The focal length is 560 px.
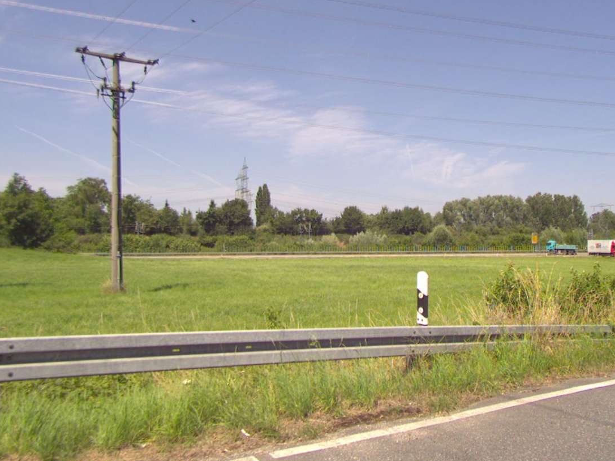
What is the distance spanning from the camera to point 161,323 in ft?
64.5

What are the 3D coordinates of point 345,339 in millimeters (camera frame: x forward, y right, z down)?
(16745, 1160, 3155)

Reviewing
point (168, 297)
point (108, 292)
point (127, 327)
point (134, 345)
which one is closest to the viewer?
point (134, 345)

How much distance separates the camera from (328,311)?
2235 cm

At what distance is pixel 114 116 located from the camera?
111 feet

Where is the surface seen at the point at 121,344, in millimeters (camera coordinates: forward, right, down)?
(16449, -5351, 3173)

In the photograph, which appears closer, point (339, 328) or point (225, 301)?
point (339, 328)

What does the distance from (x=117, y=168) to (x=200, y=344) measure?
20187 millimetres

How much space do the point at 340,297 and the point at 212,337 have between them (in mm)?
11532

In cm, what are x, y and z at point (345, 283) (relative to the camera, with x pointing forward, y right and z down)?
(3860, 269, 353)

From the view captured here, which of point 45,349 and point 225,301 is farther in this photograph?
point 225,301

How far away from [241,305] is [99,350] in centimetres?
1076

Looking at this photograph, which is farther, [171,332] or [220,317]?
[220,317]

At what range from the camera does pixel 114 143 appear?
1332 inches

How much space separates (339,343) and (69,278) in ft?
116

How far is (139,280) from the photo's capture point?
43457 millimetres

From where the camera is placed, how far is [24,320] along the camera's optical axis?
816 inches

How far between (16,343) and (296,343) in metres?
7.77

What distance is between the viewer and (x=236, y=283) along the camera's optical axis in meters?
39.9

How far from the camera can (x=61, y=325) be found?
1946 cm

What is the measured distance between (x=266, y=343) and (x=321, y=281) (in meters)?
23.2

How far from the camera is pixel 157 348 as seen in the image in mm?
16272

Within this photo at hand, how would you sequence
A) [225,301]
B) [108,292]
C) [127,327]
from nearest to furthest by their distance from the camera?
1. [127,327]
2. [225,301]
3. [108,292]
